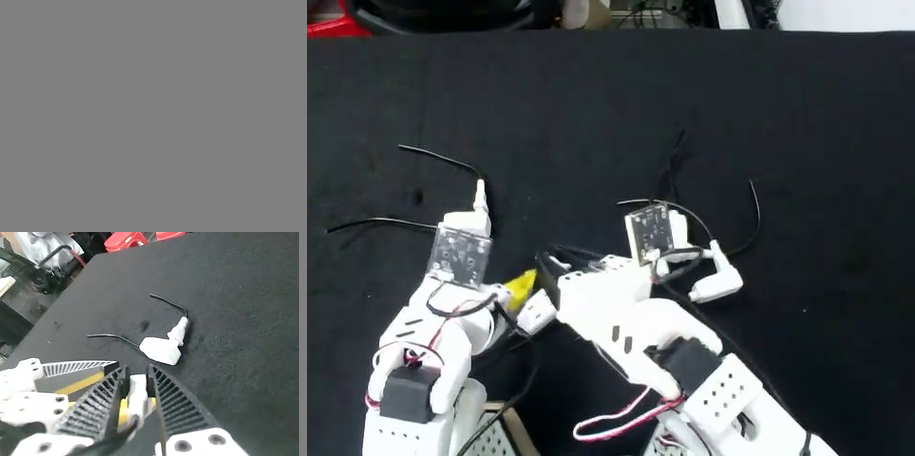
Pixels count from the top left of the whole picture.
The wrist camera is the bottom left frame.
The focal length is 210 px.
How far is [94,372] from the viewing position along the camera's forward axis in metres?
0.187

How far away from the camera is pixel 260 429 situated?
0.595 ft

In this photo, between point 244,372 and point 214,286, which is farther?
point 214,286

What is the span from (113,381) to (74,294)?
0.483 meters

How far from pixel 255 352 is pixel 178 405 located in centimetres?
16.3

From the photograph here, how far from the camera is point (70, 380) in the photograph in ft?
0.590

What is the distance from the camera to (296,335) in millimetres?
210

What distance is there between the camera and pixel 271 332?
225mm

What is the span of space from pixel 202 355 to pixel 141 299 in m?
0.175

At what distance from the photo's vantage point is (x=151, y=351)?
0.907ft

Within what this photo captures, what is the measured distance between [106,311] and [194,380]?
0.245 m

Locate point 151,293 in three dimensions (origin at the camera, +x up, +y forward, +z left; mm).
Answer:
(85, 375, -8)

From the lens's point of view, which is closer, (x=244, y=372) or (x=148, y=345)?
(x=244, y=372)

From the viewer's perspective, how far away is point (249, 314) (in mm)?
251

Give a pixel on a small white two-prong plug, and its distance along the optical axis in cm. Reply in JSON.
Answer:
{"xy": [137, 398], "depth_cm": 11.7}

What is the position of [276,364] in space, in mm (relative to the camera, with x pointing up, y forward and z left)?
(-23, 205, -125)

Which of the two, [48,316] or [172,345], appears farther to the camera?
[48,316]

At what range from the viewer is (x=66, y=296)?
0.560 metres
